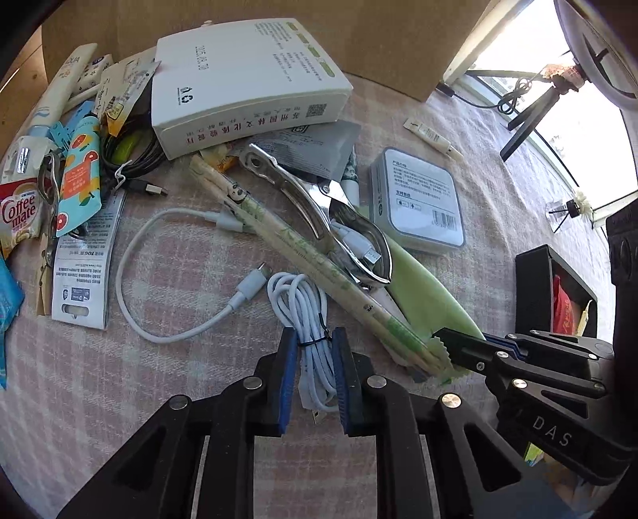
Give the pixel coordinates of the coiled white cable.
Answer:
(307,319)

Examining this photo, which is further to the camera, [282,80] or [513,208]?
[513,208]

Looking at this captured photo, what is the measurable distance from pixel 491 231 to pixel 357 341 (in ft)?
0.583

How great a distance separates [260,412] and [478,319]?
0.619ft

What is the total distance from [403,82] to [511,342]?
26.6 centimetres

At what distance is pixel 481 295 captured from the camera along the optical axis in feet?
0.586

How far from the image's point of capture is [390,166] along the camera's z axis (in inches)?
5.79

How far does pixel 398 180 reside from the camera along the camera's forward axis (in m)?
0.146

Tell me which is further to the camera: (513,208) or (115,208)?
(513,208)

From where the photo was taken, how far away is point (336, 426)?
13.0 centimetres

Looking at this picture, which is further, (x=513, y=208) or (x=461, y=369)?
(x=513, y=208)

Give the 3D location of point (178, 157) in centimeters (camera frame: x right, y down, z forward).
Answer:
(-8.4, -7.0, 12.2)

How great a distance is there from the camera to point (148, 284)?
0.393ft

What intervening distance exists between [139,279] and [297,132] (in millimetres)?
134

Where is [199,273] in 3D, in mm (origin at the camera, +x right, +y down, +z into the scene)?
(-66, 2, 129)

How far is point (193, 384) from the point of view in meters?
0.116

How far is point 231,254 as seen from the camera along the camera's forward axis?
0.136 meters

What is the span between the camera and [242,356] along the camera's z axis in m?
0.126
